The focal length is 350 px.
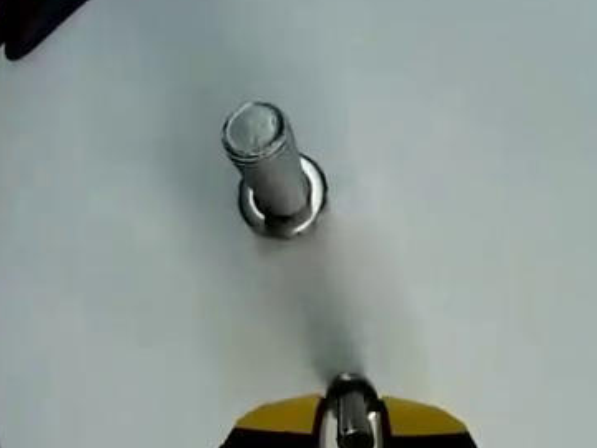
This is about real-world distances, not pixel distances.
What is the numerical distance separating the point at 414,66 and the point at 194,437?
0.715ft

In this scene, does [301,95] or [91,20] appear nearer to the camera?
[301,95]

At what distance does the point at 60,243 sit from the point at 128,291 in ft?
0.203

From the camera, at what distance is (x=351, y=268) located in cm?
14.6

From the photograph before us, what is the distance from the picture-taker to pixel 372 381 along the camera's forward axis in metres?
0.132

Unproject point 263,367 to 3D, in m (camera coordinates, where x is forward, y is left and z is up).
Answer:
(0.140, 0.016, -0.060)

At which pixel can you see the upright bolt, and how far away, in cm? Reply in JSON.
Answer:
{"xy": [272, 174], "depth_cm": 10.2}

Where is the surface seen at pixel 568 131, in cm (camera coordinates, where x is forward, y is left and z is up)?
(15.1, -15.0, 5.6)

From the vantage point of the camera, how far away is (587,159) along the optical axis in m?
0.145

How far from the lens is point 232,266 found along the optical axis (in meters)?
0.153

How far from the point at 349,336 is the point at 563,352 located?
0.340 feet

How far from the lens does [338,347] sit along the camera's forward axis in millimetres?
138

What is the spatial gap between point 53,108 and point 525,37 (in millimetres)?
334

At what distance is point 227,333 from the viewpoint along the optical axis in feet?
0.478

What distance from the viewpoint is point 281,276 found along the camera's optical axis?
0.149 m

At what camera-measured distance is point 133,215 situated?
16.8 cm

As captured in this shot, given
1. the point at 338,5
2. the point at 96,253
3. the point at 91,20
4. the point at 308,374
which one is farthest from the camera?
the point at 91,20

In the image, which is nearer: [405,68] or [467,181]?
[467,181]
